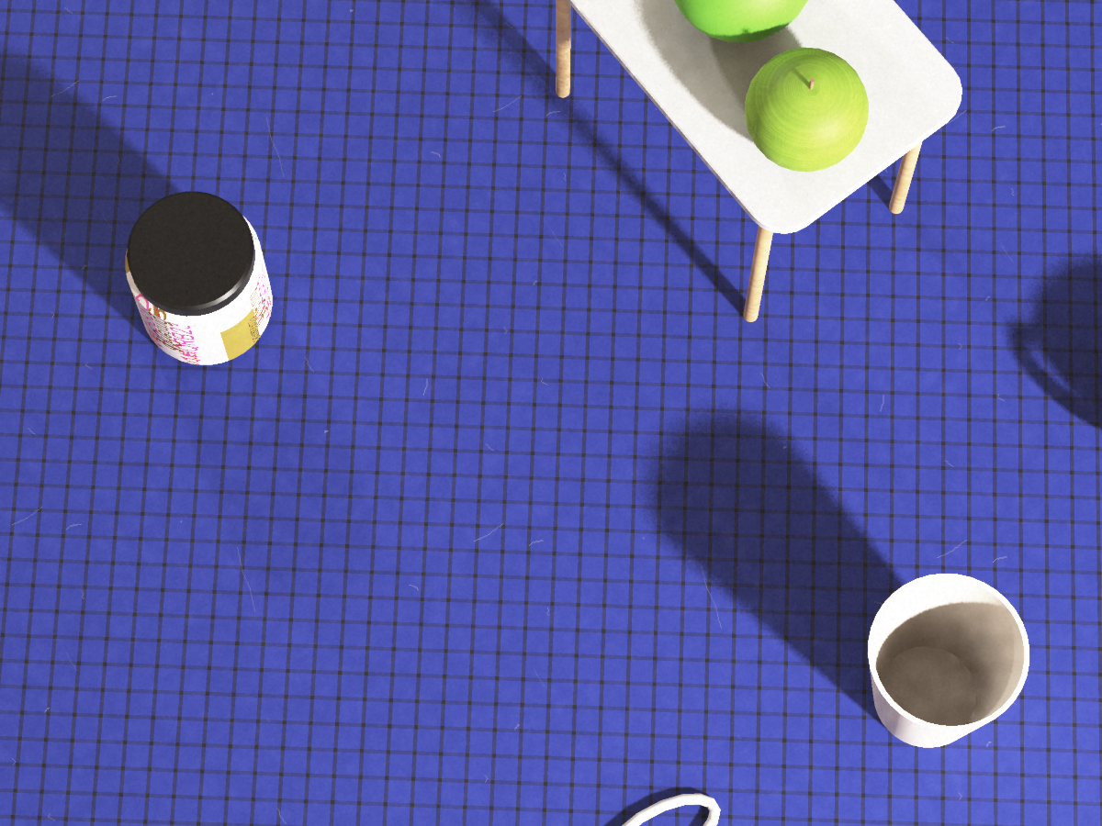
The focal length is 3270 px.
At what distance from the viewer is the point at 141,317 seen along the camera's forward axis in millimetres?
1995

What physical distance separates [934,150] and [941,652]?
1.071ft

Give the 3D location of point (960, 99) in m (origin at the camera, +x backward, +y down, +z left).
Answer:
(-1.857, -0.178, -0.232)

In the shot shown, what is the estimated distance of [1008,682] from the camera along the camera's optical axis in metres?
1.877

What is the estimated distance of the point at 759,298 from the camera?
199.4 centimetres

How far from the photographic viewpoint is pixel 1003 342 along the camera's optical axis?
2027 mm

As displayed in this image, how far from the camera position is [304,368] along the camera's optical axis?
202.3cm

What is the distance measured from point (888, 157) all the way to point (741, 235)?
0.217m

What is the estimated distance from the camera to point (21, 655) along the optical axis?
77.53 inches

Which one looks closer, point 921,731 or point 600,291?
point 921,731

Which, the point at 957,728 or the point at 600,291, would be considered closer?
the point at 957,728

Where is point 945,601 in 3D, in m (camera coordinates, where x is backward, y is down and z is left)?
(-1.897, 0.109, -0.229)

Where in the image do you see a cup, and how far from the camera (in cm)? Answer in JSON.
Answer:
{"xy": [945, 658], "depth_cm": 196.4}

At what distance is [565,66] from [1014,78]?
290 mm

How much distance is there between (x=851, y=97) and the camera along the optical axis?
1.796 meters

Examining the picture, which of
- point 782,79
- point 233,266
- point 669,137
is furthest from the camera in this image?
point 669,137

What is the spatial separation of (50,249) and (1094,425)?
25.90 inches

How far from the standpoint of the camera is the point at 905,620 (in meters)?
1.913
